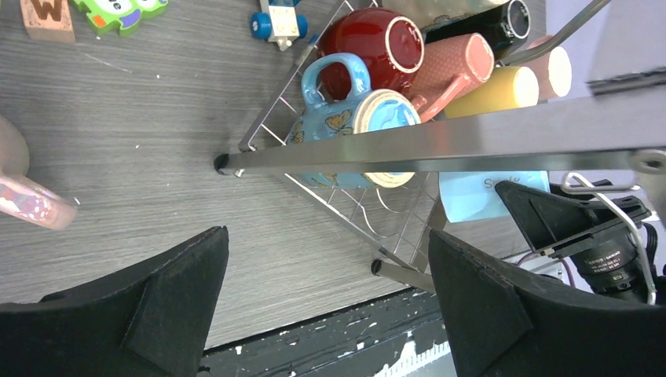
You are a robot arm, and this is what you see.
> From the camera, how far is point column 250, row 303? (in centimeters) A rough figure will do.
39 centimeters
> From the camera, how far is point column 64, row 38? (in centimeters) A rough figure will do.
28 centimeters
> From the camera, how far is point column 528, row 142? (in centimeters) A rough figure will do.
10 centimeters
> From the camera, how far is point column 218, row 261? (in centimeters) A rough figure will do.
14 centimeters
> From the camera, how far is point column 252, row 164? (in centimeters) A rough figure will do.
28 centimeters
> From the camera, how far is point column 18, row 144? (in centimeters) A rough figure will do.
25 centimeters
